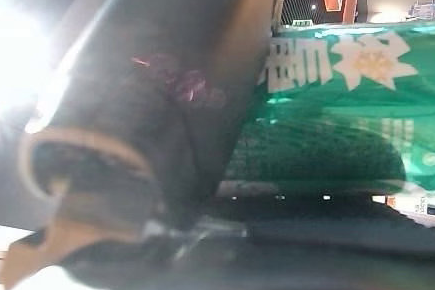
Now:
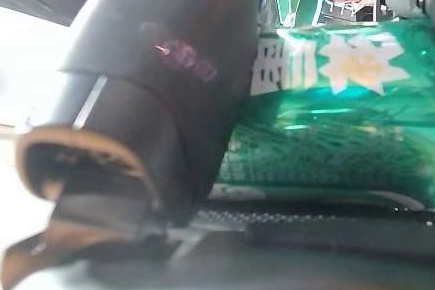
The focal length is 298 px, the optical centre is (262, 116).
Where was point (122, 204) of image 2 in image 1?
moved
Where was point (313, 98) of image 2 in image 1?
moved
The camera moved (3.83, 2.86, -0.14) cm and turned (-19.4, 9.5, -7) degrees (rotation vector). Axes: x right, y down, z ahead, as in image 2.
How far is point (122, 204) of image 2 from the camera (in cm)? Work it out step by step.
In image 1: it moved, so can't triangulate
Depth: about 5.1 cm
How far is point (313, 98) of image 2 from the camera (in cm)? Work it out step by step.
In image 1: it moved, so can't triangulate
Depth: about 7.2 cm
